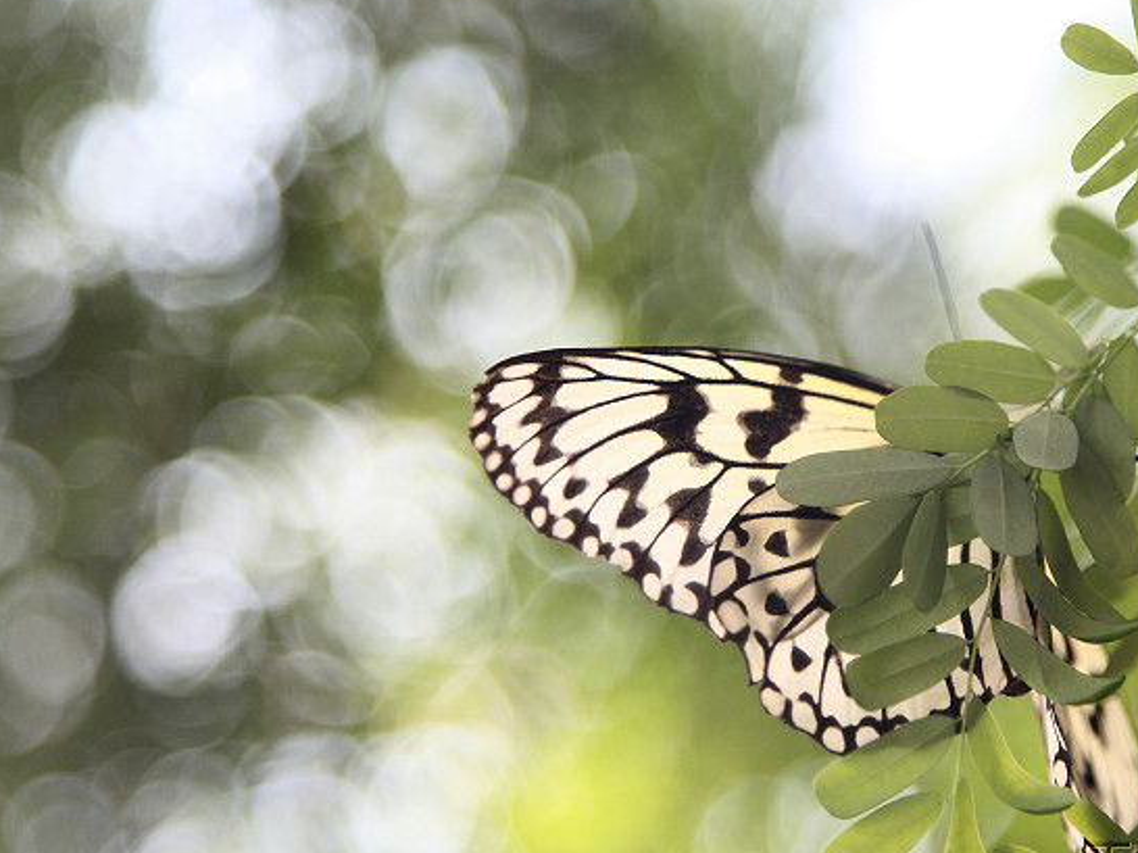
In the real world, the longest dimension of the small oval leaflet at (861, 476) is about 1.7 centimeters.
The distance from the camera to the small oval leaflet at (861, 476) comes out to 13.9 centimeters.
